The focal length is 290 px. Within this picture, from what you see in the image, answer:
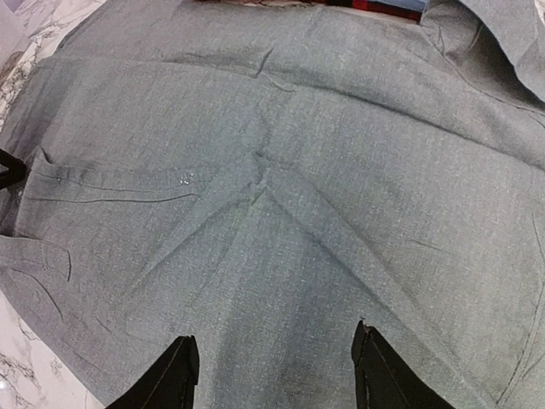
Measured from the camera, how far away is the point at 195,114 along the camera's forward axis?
0.204 meters

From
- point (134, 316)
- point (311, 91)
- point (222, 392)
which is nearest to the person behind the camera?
point (222, 392)

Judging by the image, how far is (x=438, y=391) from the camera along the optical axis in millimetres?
124

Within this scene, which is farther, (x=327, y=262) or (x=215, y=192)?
(x=215, y=192)

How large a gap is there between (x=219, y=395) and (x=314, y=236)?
0.356 feet

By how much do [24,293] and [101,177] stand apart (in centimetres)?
12.6

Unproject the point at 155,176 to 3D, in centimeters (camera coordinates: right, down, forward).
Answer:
(-7.7, -1.8, 19.4)

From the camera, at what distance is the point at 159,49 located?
233 millimetres

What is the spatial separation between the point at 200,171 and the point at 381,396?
0.534 feet

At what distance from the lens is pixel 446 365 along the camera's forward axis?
5.03 inches

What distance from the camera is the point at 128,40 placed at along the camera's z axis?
0.248m

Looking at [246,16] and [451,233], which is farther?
[246,16]

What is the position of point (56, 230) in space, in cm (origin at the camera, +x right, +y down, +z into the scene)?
(-16.7, 2.2, 19.3)

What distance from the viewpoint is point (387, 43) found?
0.197 meters

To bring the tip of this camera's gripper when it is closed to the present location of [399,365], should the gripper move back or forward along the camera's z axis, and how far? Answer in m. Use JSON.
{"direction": "back", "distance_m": 0.026}

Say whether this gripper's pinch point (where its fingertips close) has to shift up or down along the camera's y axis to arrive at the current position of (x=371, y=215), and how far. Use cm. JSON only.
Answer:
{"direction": "up", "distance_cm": 4.4}

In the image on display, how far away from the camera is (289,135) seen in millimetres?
187

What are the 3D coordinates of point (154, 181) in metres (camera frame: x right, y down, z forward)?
(-0.077, -0.015, 0.193)

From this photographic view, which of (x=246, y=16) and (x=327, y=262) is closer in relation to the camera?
(x=327, y=262)

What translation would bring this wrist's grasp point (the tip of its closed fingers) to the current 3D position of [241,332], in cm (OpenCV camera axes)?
(-1.4, 2.0, 5.8)

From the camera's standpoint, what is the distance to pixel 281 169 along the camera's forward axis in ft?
0.593

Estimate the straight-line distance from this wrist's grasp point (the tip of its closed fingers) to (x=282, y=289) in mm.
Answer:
63

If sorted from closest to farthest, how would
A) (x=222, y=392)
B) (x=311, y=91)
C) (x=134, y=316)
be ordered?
1. (x=222, y=392)
2. (x=134, y=316)
3. (x=311, y=91)

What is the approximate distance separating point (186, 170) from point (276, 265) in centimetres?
8.7

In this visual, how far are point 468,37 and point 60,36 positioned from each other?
18.63 inches

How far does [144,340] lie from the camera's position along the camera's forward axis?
0.158 m

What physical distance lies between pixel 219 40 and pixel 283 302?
21.1 cm
